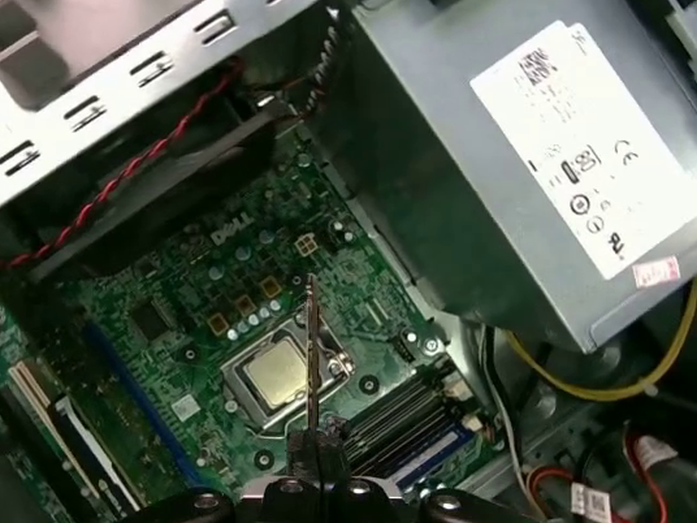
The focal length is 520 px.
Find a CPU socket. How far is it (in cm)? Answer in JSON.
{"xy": [265, 376], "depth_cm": 29.5}
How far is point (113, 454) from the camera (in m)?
0.228
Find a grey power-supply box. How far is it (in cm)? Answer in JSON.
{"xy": [511, 129], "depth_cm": 16.5}
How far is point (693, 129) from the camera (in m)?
0.167
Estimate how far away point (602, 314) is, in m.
0.165
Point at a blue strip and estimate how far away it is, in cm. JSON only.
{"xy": [92, 333], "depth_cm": 28.9}
